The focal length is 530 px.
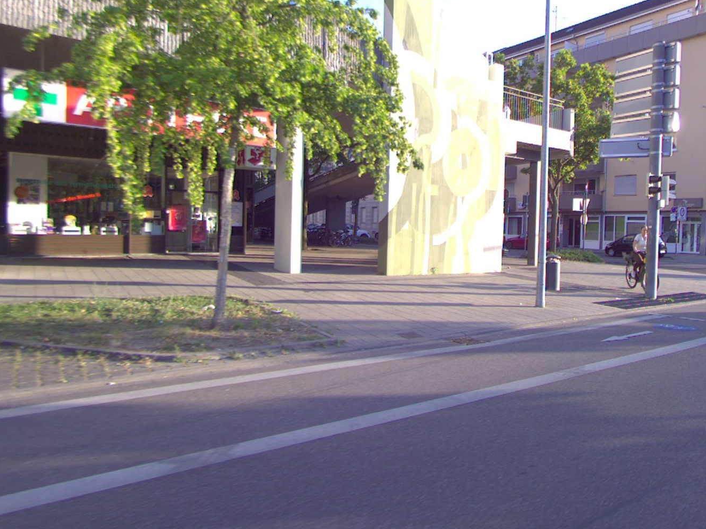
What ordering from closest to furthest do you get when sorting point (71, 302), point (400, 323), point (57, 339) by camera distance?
point (57, 339)
point (400, 323)
point (71, 302)

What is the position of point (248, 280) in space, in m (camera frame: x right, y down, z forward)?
(-2.45, 0.36, 12.96)

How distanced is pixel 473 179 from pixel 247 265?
299 inches

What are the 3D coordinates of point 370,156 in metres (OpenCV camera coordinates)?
(0.24, -1.39, 7.01)

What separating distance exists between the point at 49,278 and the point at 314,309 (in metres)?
6.43

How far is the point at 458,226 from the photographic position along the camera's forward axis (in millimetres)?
16765

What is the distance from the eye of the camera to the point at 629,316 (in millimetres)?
9825

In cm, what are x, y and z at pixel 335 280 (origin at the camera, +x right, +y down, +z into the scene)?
(-40, 38, 1362)

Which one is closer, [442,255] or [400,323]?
[400,323]

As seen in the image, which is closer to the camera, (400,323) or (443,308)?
(400,323)

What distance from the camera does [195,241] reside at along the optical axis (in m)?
20.6

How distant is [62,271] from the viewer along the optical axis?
13.5m

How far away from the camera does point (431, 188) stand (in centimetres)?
1602

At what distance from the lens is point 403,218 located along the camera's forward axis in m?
15.7

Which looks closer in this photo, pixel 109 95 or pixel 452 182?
pixel 109 95

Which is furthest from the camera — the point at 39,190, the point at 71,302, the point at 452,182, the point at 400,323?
the point at 39,190

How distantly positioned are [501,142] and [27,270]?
14.0 m

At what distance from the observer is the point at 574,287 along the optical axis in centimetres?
1410

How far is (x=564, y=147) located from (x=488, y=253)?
6.53m

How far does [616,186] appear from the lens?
3763cm

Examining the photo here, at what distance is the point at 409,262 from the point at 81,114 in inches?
359

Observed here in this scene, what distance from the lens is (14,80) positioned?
6006mm

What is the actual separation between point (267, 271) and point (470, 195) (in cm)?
693
